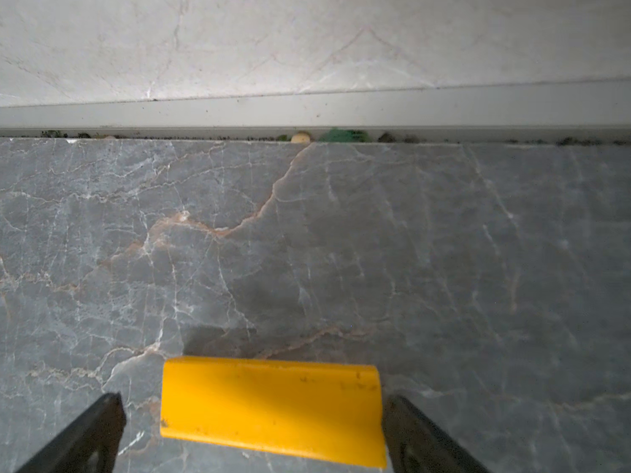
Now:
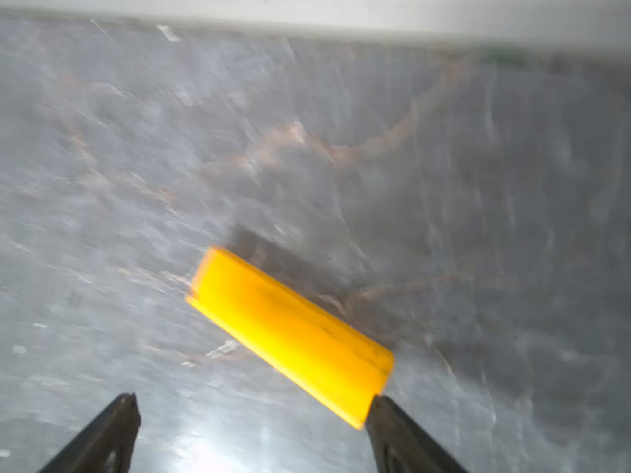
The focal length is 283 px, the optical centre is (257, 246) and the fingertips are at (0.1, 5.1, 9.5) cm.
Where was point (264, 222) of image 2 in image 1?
[164, 305]
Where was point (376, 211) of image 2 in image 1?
[255, 281]
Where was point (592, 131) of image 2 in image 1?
[405, 194]
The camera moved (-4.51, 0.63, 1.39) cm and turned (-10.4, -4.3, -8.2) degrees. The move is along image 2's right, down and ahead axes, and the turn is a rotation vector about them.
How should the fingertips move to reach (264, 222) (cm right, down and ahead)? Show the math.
Match in image 1: (164, 305)
Lens distortion: small
Corrected for the turn = (164, 305) rotated by (10.4, 4.3, 8.2) degrees = (185, 240)
Shift in x = 185 − 264 = -79 px
Pixels from centre = 185 − 257 = -72 px
Depth = (focal length × move right − pixels from centre × move ahead) / shift = (283 × (-4.51) − (-72) × 1.39) / (-79) = (-1276.33 − (-100.08)) / (-79) = -1176.25 / (-79) = 14.9 cm
Right of the camera ≈ 0.4 cm
Down from the camera ≈ -1.1 cm
Offset = (right, down, depth) − fingertips = (0.4, -1.1, 14.9) − (0.1, 5.1, 9.5) = (0.3, -6.2, 5.4) cm
Between the fingers? no
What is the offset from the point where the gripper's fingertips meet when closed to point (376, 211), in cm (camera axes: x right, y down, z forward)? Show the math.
Match in image 1: (255, 281)
Lens distortion: small
Corrected for the turn = (255, 281) rotated by (10.4, 4.3, 8.2) degrees = (275, 230)
Shift in x = 275 − 376 = -101 px
Pixels from centre = 275 − 257 = 18 px
Depth = (focal length × move right − pixels from centre × move ahead) / shift = (283 × (-4.51) − 18 × 1.39) / (-101) = (-1276.33 − 25.02) / (-101) = -1301.35 / (-101) = 12.9 cm
Right of the camera = (x − centre x) × depth / focal length = (376 − 257) × 12.9 / 283 = 5.4 cm
Down from the camera = (y − centre y) × depth / focal length = (211 − 246) × 12.9 / 283 = -1.6 cm
Offset = (right, down, depth) − fingertips = (5.4, -1.6, 12.9) − (0.1, 5.1, 9.5) = (5.3, -6.7, 3.4) cm
Between the fingers? no
